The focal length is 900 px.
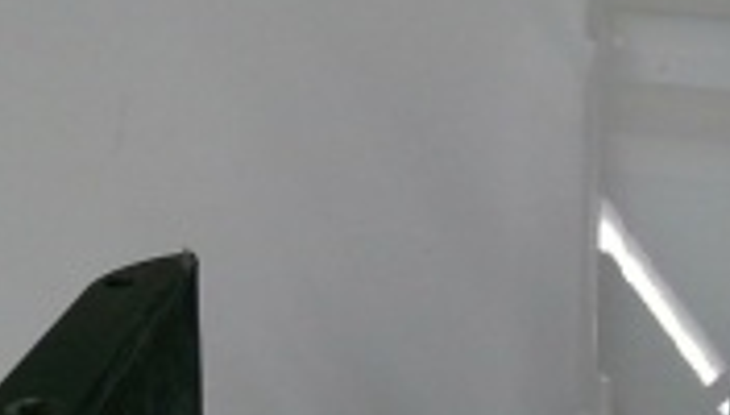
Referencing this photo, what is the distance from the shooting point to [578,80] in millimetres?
239

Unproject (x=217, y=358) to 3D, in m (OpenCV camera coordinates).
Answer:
(-0.033, 0.034, 0.204)

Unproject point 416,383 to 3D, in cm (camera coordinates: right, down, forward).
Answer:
(1.2, 3.9, 19.9)

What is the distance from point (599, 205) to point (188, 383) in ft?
0.47

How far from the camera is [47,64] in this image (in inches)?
9.78

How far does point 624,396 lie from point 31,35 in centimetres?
18.3

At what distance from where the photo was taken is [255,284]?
0.697 feet

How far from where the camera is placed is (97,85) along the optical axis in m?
0.24

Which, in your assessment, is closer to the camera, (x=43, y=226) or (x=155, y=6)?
(x=43, y=226)

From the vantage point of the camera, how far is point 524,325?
0.20 meters

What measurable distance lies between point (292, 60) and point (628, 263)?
10.3 centimetres

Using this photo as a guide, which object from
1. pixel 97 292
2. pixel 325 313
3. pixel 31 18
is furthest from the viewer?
pixel 31 18

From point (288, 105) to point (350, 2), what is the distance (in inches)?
1.51

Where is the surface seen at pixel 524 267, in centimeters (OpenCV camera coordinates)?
(3.8, 1.4, 21.2)

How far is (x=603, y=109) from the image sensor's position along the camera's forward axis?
0.23 meters

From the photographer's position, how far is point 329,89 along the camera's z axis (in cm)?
24.0

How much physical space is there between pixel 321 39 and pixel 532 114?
0.201 ft

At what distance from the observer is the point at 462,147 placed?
229 millimetres

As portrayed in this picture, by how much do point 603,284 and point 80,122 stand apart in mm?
139

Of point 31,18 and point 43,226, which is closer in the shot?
point 43,226

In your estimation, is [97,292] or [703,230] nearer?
[97,292]

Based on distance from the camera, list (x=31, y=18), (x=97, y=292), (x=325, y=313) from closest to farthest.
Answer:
(x=97, y=292) < (x=325, y=313) < (x=31, y=18)

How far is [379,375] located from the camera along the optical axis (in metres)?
0.20
